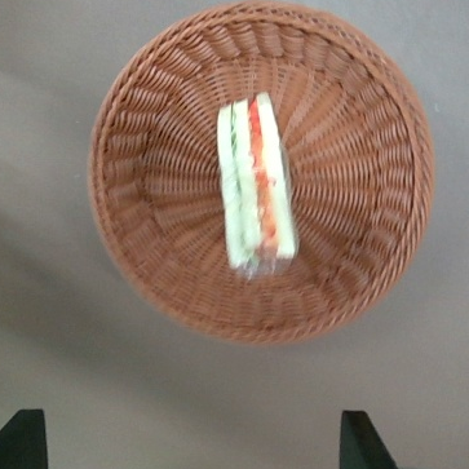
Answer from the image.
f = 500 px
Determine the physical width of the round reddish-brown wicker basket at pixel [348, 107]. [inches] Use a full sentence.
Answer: The true width of the round reddish-brown wicker basket at pixel [348, 107] is 11 in.
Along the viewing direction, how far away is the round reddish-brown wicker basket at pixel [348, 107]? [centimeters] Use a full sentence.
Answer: The distance between the lens and the round reddish-brown wicker basket at pixel [348, 107] is 44 cm.
